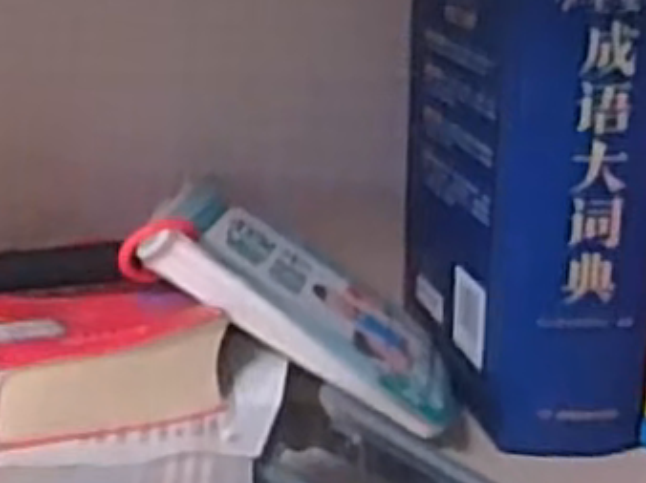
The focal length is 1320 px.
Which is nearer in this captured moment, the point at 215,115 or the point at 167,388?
the point at 167,388

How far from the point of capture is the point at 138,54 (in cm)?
63.3

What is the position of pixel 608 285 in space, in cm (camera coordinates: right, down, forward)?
(11.2, 1.7, 53.5)

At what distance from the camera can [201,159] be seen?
25.55 inches

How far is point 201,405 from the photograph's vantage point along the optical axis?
51.6 centimetres

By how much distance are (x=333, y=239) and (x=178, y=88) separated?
10.8 cm

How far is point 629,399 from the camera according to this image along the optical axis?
554 mm

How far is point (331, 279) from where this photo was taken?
23.22 inches

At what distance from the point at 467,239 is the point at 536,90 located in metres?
0.09

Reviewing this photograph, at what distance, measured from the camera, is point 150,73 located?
0.64 meters

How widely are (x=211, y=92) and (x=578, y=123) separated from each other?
199mm

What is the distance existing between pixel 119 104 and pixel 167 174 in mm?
42

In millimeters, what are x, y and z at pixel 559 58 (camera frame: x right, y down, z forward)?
(89, -70, 511)

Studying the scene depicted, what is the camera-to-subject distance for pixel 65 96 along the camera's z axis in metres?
0.63

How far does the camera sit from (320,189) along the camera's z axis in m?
0.66

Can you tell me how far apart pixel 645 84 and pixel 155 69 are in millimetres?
238

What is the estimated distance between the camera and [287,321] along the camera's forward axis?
1.726 ft

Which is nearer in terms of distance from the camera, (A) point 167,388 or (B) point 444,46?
(A) point 167,388

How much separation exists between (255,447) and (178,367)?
0.06 metres

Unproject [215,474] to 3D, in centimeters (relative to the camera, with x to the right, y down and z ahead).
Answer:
(-3.7, 8.0, 45.3)
